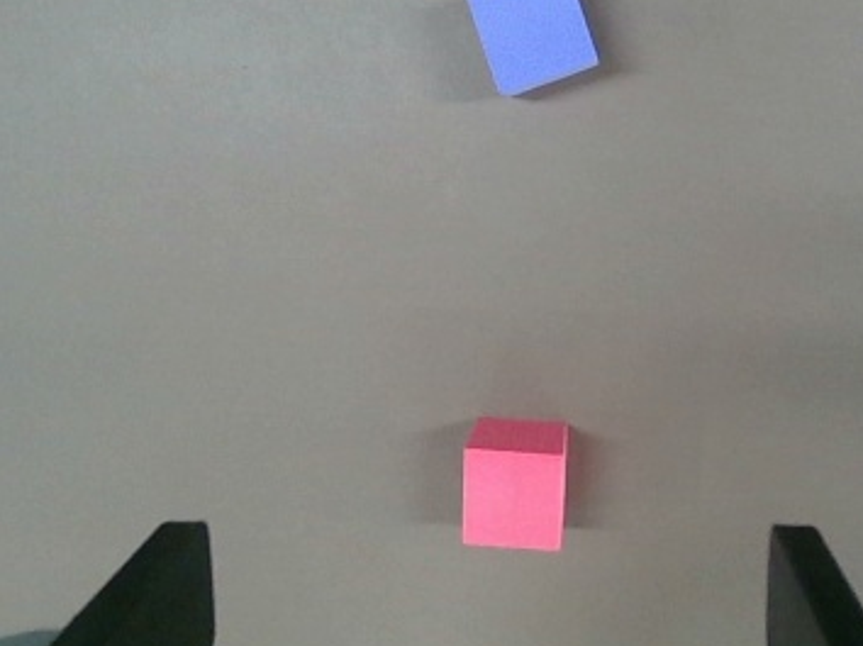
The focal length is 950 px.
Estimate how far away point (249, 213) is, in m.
0.620
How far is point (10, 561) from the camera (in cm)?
65.9
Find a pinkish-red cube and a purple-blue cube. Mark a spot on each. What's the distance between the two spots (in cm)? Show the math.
Pinkish-red cube: pixel (515, 488), depth ≈ 57.5 cm
Purple-blue cube: pixel (530, 28), depth ≈ 54.0 cm
Offset in the image plane ≈ 27.3 cm
Depth offset = 57.5 - 54.0 = 3.5 cm
Distance = √(offset in the image plane² + depth offset²) = √(27.3² + 3.5²) = 27.5 cm
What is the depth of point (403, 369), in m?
0.628
